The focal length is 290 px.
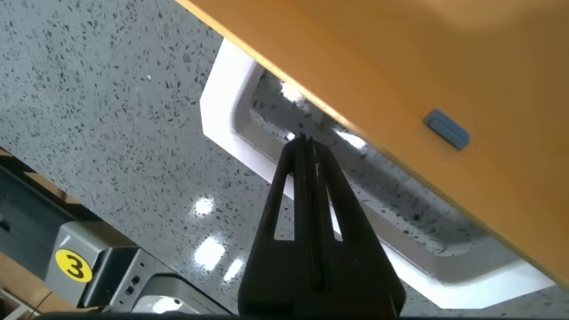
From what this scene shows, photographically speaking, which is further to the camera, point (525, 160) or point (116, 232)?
point (116, 232)

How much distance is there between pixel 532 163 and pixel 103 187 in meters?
0.26

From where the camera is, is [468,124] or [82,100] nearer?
[468,124]

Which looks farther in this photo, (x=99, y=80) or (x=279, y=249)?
(x=99, y=80)

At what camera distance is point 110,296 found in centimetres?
38.2

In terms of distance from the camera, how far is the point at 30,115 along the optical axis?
0.21 metres

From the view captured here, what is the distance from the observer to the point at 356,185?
0.15m

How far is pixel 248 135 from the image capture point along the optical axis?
13.7 cm

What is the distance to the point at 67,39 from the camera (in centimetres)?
16.5

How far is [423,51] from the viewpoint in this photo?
4.44 inches

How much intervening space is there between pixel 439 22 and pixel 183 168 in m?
0.15

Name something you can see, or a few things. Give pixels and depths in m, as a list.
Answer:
- handle [233,124]: 0.132 m

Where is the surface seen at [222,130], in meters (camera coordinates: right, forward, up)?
(-0.028, 0.134, 0.015)

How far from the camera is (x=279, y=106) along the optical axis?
14.3cm

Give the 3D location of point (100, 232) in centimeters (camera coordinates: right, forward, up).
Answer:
(-20.3, 31.9, -7.7)

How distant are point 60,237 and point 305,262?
0.36 meters

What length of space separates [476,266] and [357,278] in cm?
10.1

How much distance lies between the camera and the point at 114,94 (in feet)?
0.57
